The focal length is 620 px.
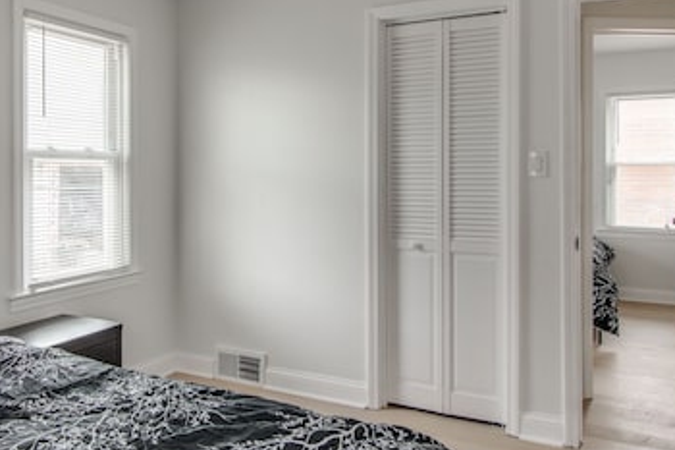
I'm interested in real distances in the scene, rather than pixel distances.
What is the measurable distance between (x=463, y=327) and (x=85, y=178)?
2.31 meters

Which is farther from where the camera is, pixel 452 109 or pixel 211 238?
pixel 211 238

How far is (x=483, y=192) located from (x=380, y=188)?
56 centimetres

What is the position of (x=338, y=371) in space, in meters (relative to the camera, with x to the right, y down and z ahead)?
(0.00, 0.88, 3.76)

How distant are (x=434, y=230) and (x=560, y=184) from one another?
28.1 inches

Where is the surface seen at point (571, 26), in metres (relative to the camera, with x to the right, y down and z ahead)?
(1.14, -0.98, 3.10)

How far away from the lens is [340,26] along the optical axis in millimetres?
3598

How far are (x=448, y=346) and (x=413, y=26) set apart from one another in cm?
181

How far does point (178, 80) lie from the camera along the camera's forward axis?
4.09 metres

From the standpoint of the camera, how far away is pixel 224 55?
3932 mm

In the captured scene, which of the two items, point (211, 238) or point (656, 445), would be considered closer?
point (656, 445)

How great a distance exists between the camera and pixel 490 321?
345 centimetres

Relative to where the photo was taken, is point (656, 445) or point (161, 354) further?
point (161, 354)

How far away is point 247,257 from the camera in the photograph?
3.97 metres

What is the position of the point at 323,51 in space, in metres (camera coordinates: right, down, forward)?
(-0.09, -1.03, 3.65)

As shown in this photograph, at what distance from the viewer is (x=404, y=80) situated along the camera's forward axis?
356 centimetres

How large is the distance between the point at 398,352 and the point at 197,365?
138cm

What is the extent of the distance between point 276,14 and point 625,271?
195 inches

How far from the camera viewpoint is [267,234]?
3900mm

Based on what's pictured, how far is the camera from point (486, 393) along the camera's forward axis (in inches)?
137

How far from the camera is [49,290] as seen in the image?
3179 millimetres
